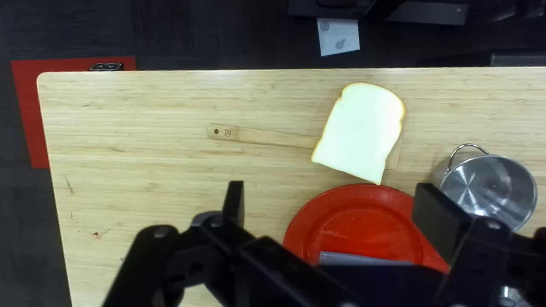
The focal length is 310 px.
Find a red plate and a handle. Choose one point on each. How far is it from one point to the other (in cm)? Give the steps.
Red plate: at (353, 221), depth ~ 51.0 cm
Handle: at (226, 132), depth ~ 51.3 cm
Offset across the image ~ 25.2 cm
Depth offset = 51.3 - 51.0 = 0.3 cm
Distance = sqrt(offset across the image**2 + depth offset**2) = sqrt(25.2**2 + 0.3**2) = 25.2 cm
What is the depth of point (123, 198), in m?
0.575
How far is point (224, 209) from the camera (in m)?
0.129
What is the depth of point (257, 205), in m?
0.534
